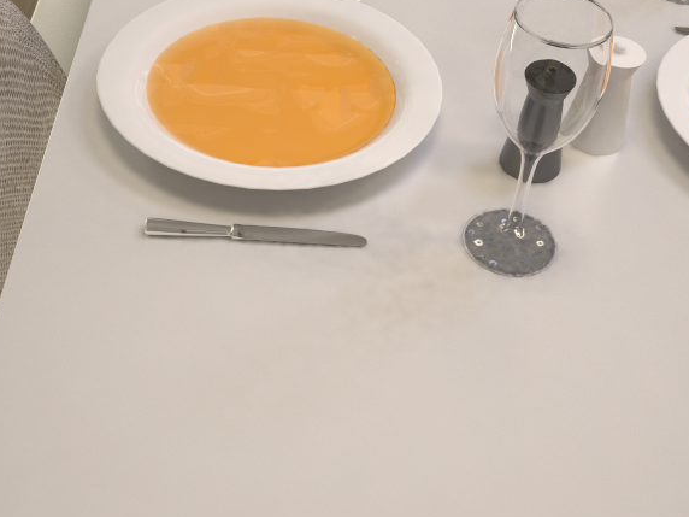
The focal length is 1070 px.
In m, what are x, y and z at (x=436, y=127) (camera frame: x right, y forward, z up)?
(0.09, 1.03, 0.13)

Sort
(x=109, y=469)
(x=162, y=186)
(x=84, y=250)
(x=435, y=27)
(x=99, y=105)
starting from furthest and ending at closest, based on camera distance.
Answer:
(x=435, y=27), (x=99, y=105), (x=162, y=186), (x=84, y=250), (x=109, y=469)

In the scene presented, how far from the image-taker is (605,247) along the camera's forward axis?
0.93 m

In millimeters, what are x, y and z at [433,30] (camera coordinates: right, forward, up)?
(95, 1145, 245)

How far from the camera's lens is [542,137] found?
792mm

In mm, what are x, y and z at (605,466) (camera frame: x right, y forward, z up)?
(189, 764, -152)

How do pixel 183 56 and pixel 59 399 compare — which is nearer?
pixel 59 399

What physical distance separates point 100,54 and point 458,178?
0.38 meters

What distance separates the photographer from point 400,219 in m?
0.93

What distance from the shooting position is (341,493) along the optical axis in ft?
2.42

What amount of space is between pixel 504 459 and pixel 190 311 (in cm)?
27

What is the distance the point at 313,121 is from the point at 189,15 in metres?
0.19

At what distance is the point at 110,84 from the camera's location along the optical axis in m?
0.99

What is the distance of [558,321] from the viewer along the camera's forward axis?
0.86 m

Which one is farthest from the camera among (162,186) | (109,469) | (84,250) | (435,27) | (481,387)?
(435,27)

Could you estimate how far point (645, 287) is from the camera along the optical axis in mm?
895

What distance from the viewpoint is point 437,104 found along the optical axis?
100 centimetres

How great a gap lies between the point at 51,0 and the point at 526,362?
1.91 m

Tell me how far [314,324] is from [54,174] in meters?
0.28

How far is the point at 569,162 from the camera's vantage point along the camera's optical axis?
1004 millimetres

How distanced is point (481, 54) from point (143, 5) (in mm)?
358

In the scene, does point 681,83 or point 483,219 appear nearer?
point 483,219

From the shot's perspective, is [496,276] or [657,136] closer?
[496,276]
